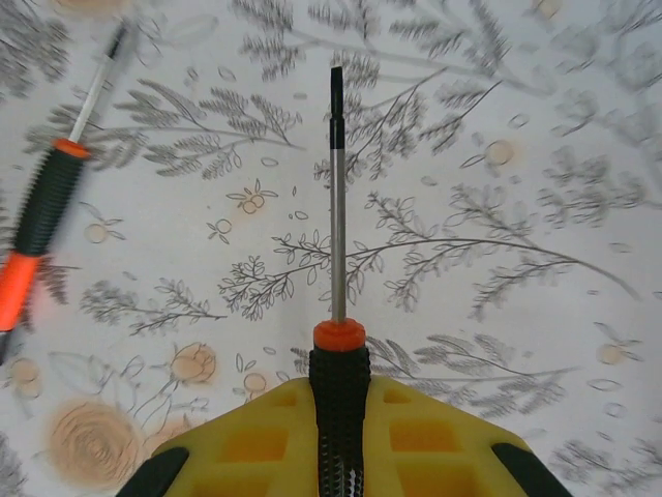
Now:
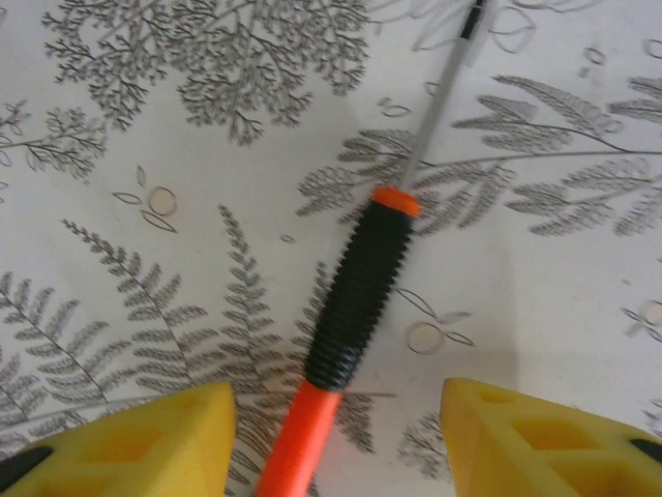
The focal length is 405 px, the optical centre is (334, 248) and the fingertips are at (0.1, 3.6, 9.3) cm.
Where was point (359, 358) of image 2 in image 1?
[46, 239]
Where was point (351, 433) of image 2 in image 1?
[54, 291]
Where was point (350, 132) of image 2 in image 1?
[55, 104]
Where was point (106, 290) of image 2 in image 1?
out of view
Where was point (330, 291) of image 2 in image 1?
[29, 199]
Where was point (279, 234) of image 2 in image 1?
[14, 164]
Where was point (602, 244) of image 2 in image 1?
[195, 183]
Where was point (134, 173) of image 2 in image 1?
out of view
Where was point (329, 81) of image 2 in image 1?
[42, 71]
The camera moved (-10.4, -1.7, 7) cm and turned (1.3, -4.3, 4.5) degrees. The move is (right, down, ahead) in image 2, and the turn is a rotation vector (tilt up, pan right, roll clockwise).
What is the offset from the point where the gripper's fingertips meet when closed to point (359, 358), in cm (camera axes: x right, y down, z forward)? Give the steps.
Same point in image 1: (46, 239)
Lens distortion: small
Without the rotation = (46, 239) rotated by (-1.3, 4.3, -4.5) degrees = (90, 269)
Shift in x = 90 - 359 = -269 px
Pixels from centre = 90 - 334 = -244 px
Depth = (focal length · move right - pixels from centre · move ahead) / shift = (405 · (-10.4) - (-244) · 7) / (-269) = (-4212 - (-1708)) / (-269) = -2504 / (-269) = 9.3 cm
Right of the camera = (x - centre x) · depth / focal length = (359 - 334) · 9.3 / 405 = 0.6 cm
Down from the camera = (y - centre y) · depth / focal length = (358 - 248) · 9.3 / 405 = 2.5 cm
Offset = (right, down, depth) - fingertips = (0.6, 2.5, 9.3) - (0.1, 3.6, 9.3) = (0.5, -1.1, 0.0) cm
Is that point where the fingertips would close? yes
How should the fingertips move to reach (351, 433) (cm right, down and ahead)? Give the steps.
Same point in image 1: (54, 291)
Lens distortion: small
Without the rotation = (54, 291) rotated by (-1.3, 4.3, -4.5) degrees = (100, 318)
Shift in x = 100 - 351 = -251 px
Pixels from centre = 100 - 334 = -234 px
Depth = (focal length · move right - pixels from centre · move ahead) / shift = (405 · (-10.4) - (-234) · 7) / (-251) = (-4212 - (-1638)) / (-251) = -2574 / (-251) = 10.3 cm
Right of the camera = (x - centre x) · depth / focal length = (351 - 334) · 10.3 / 405 = 0.4 cm
Down from the camera = (y - centre y) · depth / focal length = (433 - 248) · 10.3 / 405 = 4.7 cm
Offset = (right, down, depth) - fingertips = (0.4, 4.7, 10.3) - (0.1, 3.6, 9.3) = (0.3, 1.1, 1.0) cm
Is that point where the fingertips would close? maybe
